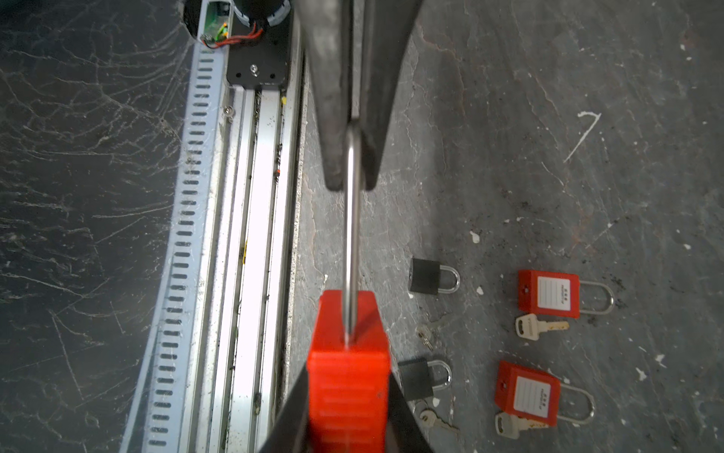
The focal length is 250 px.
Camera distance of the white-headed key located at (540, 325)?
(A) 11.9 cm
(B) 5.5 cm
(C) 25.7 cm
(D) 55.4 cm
(C)
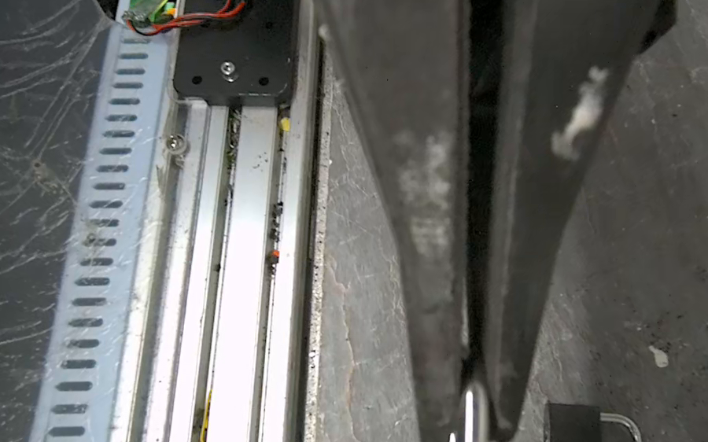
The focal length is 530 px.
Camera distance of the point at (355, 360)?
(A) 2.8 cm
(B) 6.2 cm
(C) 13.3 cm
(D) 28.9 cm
(D)
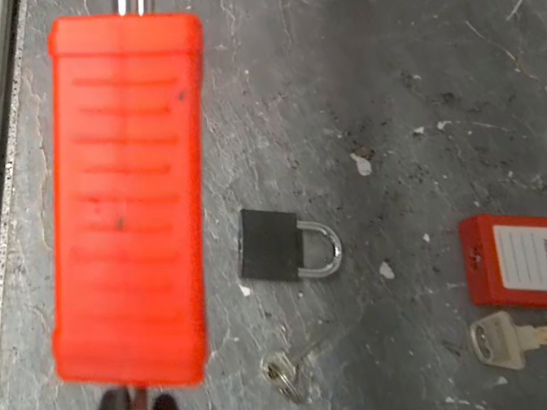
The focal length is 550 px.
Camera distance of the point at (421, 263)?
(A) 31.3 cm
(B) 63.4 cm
(A)
